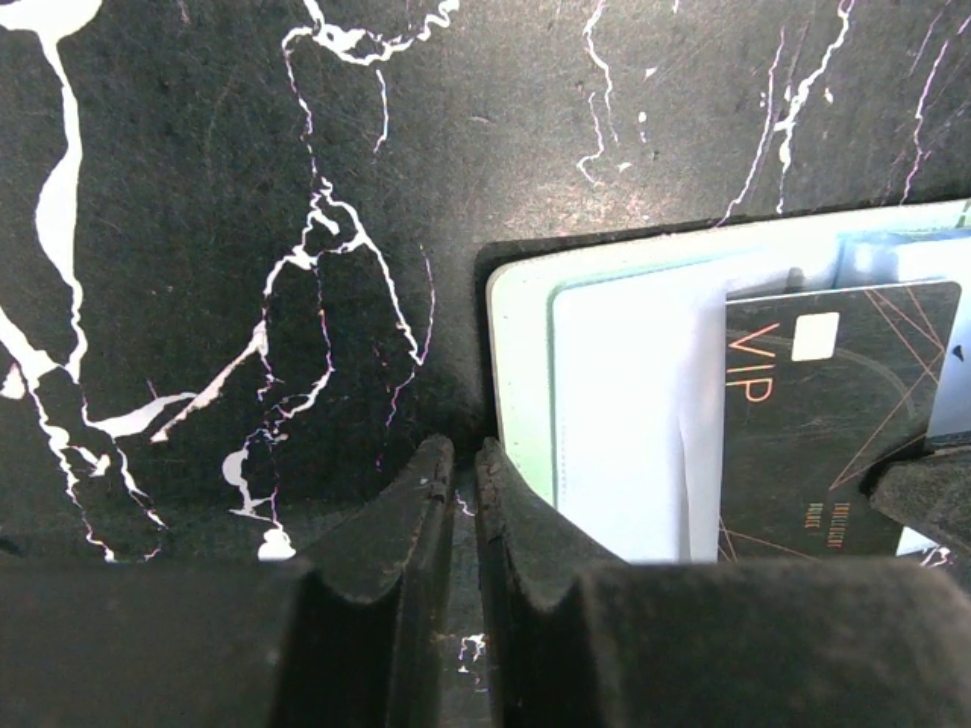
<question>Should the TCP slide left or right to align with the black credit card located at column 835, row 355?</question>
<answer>Right.</answer>
